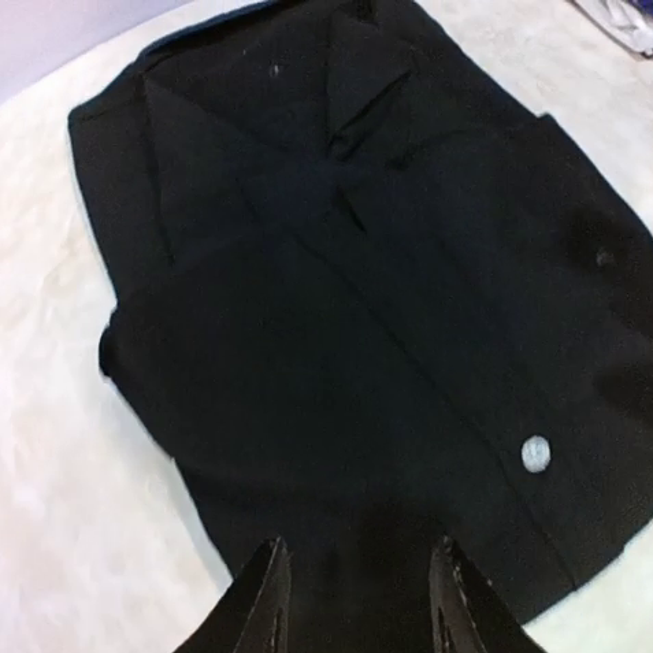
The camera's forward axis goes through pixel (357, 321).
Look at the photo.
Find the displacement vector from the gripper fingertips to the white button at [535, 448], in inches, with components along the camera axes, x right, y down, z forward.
(2.9, 0.0, 3.4)
